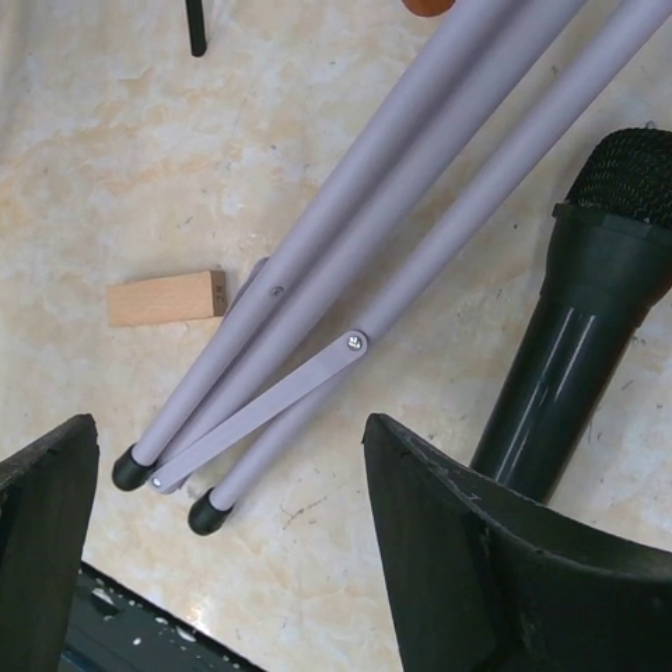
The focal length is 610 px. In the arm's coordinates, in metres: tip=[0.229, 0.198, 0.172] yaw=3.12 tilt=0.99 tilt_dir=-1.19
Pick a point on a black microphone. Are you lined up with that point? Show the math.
Black microphone: at (632, 216)
Going straight down, the gripper lands at: (408, 386)
Error right in the picture ≈ 0.089 m
Error up in the picture ≈ 0.062 m
Picture right, in the arm's axes = (cos(yaw), sin(yaw)) = (cos(3.12), sin(3.12)) = (-1.000, 0.022)
Picture up, in the arm's axes = (-sin(yaw), cos(yaw)) = (-0.022, -1.000)
Move = error right × picture right + error up × picture up = 0.089 × (-1.000, 0.022) + 0.062 × (-0.022, -1.000) = (-0.090, -0.060) m
New position = tip + move = (0.229, 0.198) + (-0.090, -0.060) = (0.139, 0.138) m
Length of the move = √((-0.090)² + (-0.060)²) = 0.108 m
Lined up (within 0.02 m)? 0.108 ≥ 0.02, so no
